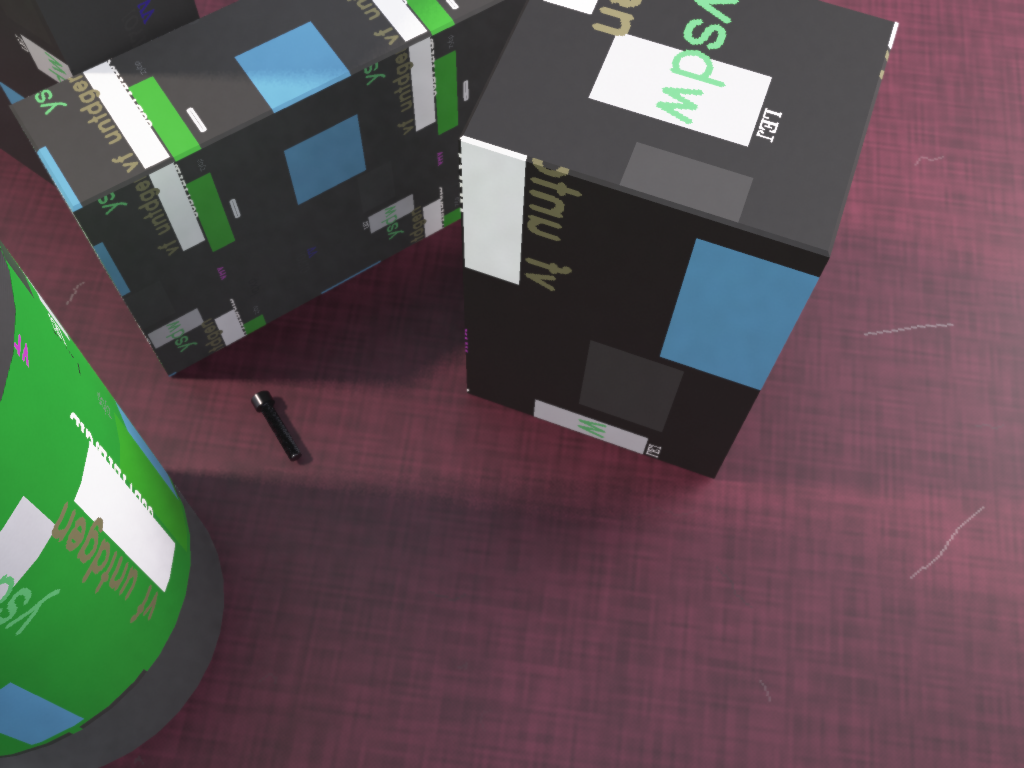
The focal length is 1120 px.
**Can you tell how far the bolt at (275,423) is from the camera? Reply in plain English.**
I'd say 332 mm.

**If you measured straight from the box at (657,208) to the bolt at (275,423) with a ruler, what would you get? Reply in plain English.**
Around 153 mm.

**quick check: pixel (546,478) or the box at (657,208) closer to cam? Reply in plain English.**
The box at (657,208) is in front.

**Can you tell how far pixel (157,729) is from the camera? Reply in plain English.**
296 mm from the camera.

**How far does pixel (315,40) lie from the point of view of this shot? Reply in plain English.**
285 mm.

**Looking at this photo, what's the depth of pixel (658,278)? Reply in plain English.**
Roughly 249 mm from the viewpoint.

